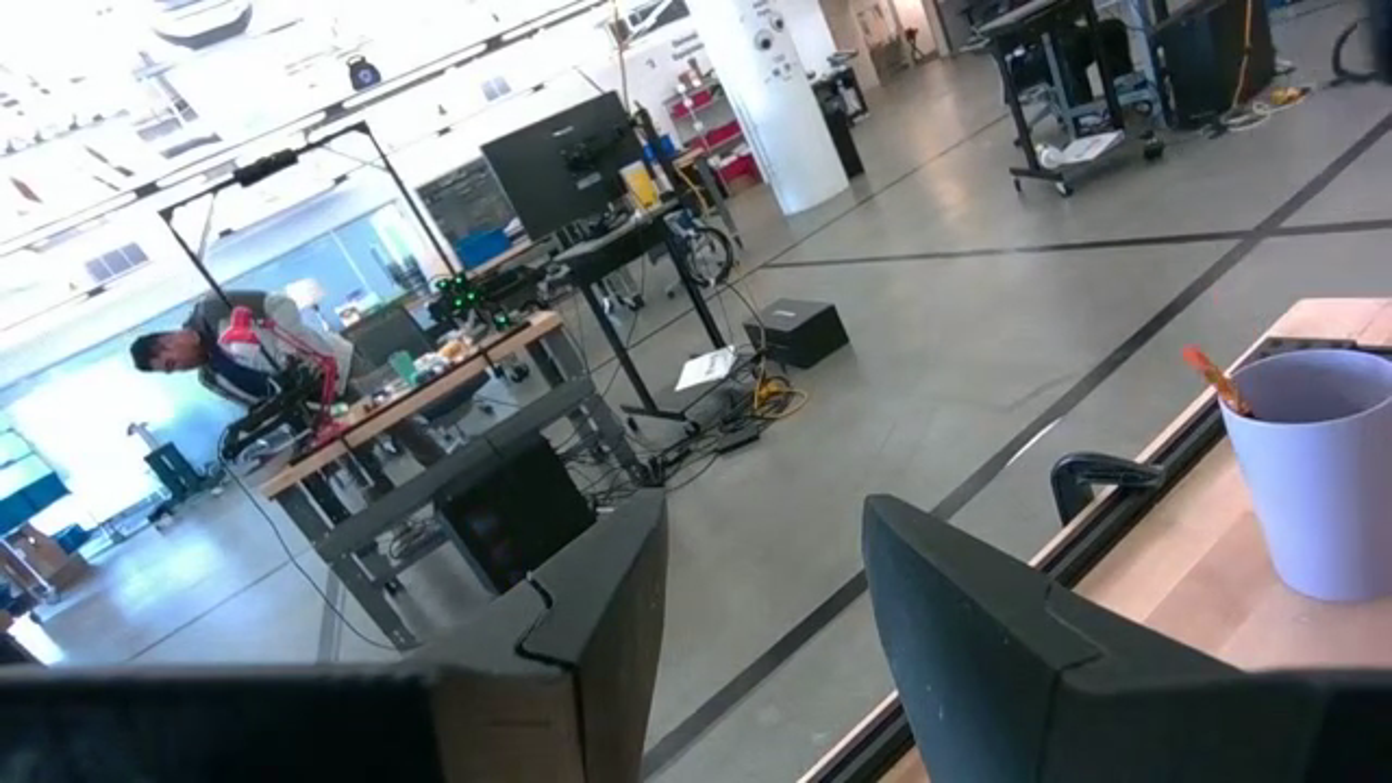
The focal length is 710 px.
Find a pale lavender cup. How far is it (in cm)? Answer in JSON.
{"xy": [1312, 446], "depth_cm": 35.8}
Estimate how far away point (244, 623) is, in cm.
355.1
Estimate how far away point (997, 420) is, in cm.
226.8
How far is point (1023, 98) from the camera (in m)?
4.23
